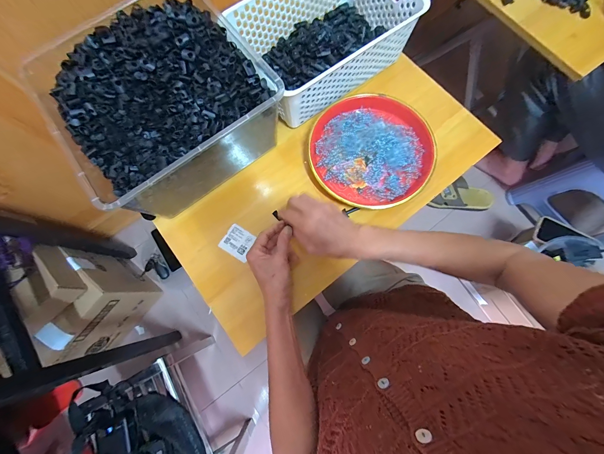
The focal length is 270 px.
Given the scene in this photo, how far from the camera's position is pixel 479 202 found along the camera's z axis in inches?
36.99

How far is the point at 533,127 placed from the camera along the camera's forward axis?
2.518ft

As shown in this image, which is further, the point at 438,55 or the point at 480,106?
the point at 480,106

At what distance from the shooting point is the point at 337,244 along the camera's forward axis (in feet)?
1.222

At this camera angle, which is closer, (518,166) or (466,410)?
(466,410)

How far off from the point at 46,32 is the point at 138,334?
86.4cm

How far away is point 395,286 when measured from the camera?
508 millimetres

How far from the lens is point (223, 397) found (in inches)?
35.36

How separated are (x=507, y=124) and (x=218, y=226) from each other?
2.987 feet

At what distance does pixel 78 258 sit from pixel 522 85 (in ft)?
4.210

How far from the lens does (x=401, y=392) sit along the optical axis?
0.248 meters

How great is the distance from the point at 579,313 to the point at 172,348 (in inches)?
39.87

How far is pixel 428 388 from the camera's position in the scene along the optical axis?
23.3 centimetres

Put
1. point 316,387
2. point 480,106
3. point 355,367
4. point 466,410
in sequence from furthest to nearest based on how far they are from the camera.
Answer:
point 480,106
point 316,387
point 355,367
point 466,410

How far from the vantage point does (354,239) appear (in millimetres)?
373

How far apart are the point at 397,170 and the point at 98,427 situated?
0.807 metres

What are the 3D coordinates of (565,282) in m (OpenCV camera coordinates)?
(0.267, 0.057, 0.271)

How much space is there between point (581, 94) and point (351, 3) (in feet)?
1.888

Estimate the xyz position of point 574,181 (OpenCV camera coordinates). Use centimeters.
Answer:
(78.4, -13.0, 77.0)

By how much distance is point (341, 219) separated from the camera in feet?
1.221

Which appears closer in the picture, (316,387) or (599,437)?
(599,437)

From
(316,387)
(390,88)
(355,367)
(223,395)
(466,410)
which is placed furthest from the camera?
(223,395)

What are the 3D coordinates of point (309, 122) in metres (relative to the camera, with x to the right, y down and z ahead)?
(0.015, -0.202, 0.519)
